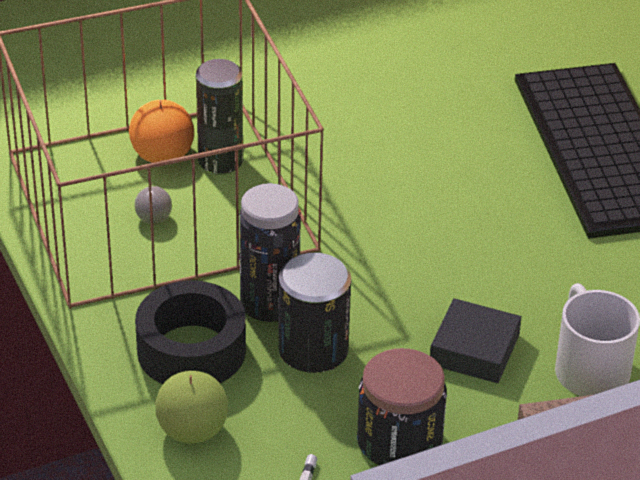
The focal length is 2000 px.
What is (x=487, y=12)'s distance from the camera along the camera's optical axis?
101.90 inches

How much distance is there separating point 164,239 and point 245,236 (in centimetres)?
19.6

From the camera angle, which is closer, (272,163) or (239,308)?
(239,308)

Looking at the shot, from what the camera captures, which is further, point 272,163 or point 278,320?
point 272,163

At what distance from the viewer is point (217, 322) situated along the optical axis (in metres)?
2.12

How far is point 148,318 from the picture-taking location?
2.08m

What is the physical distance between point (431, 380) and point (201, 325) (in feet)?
1.00

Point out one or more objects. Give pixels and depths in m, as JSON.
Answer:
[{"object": "jar", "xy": [266, 246], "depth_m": 2.068}]

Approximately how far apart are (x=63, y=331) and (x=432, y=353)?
39.3 centimetres

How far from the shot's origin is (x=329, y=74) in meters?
2.48

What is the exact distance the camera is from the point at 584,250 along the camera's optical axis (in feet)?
7.36

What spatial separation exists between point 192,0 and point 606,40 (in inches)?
21.06

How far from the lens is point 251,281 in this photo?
210.9cm

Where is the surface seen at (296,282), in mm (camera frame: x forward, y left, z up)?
(2033, 24, -43)

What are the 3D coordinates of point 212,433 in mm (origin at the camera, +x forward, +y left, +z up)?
(1990, 107, -192)

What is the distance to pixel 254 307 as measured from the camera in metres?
2.13

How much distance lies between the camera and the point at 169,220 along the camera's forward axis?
226.9 cm

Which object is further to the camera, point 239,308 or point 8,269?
point 8,269
